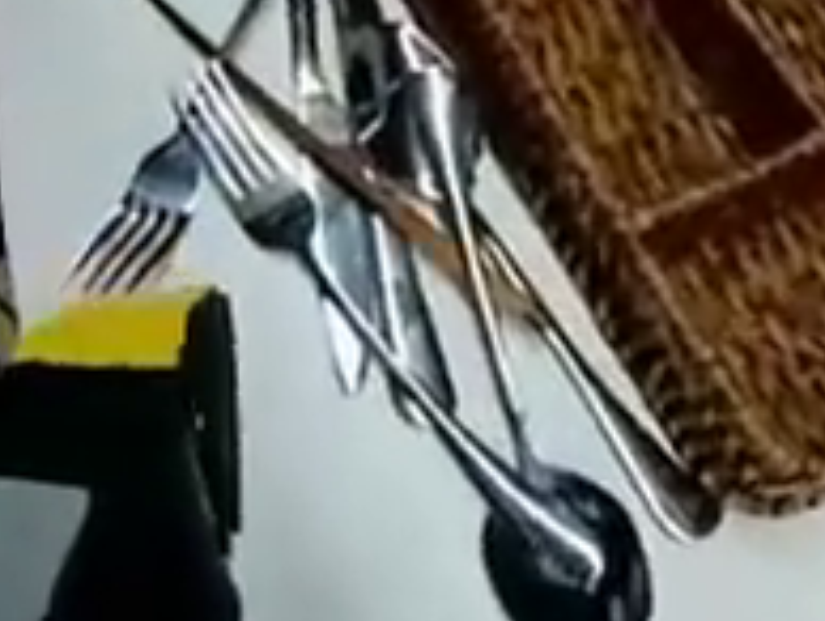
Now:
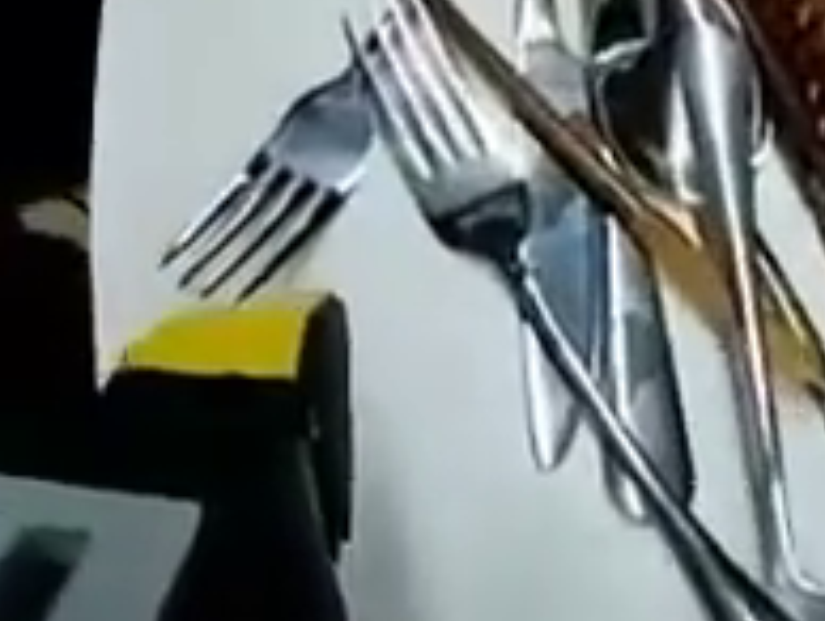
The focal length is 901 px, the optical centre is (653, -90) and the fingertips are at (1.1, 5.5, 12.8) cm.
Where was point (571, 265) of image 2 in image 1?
[350, 249]
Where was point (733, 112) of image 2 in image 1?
[454, 132]
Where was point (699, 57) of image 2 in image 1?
[428, 95]
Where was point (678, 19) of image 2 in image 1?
[408, 70]
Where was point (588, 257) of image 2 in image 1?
[362, 242]
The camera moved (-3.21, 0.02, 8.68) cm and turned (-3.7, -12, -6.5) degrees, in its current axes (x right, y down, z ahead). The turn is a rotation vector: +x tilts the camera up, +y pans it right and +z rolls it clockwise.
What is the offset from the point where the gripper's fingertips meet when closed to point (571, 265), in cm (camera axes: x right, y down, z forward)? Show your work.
Match in image 1: (350, 249)
Lens distortion: too large to triangulate
Estimated depth ≈ 19.9 cm
Right of the camera ≈ -1.9 cm
Down from the camera ≈ 8.3 cm
Offset = (right, down, depth) − fingertips = (-1.9, 8.3, 19.9) − (1.1, 5.5, 12.8) = (-3.0, 2.8, 7.1) cm
Between the fingers? no
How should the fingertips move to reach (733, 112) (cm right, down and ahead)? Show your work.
Match in image 1: (454, 132)
Lens distortion: too large to triangulate
Estimated depth ≈ 21.8 cm
Right of the camera = (x − centre x) × depth ÷ focal length = (733 − 653) × 21.8 ÷ 901 = 1.9 cm
Down from the camera = (y − centre y) × depth ÷ focal length = (112 − (-90)) × 21.8 ÷ 901 = 4.9 cm
Offset = (right, down, depth) − fingertips = (1.9, 4.9, 21.8) − (1.1, 5.5, 12.8) = (0.8, -0.6, 9.0) cm
Between the fingers? no
